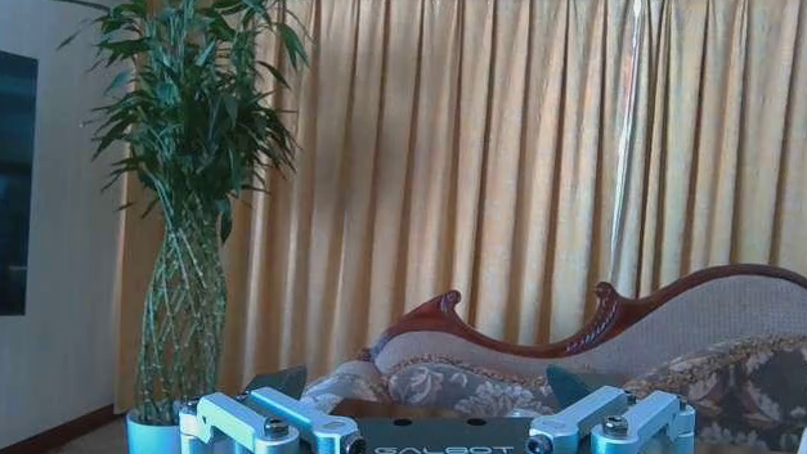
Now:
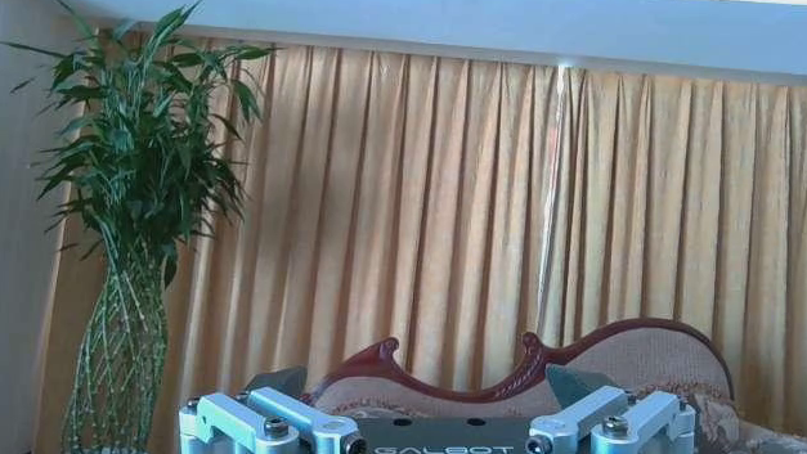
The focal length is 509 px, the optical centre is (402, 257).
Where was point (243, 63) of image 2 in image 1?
[288, 4]
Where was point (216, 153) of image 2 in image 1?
[264, 103]
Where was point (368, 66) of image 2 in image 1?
[420, 0]
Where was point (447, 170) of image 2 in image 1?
[508, 110]
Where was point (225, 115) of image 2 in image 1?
[272, 62]
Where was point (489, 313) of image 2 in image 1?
[557, 263]
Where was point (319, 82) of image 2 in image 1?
[368, 22]
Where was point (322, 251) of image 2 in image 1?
[378, 203]
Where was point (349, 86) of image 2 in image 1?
[400, 24]
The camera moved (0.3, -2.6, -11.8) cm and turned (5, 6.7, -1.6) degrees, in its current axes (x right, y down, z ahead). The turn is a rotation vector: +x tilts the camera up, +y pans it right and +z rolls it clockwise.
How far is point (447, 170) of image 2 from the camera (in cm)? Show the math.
Same point in image 1: (508, 110)
Lens distortion: small
With the camera's turn undone = (508, 110) rotated by (-5, -6.7, 1.6) degrees = (449, 161)
Shift in y = 161 - 170 = -9 px, too small to triangulate
Depth ≈ 262.4 cm
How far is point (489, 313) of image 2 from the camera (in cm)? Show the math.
Same point in image 1: (557, 263)
Lens distortion: small
With the camera's turn undone = (557, 263) rotated by (-5, -6.7, 1.6) degrees = (494, 310)
Shift in x = 494 - 489 = 5 px, too small to triangulate
Depth ≈ 256.6 cm
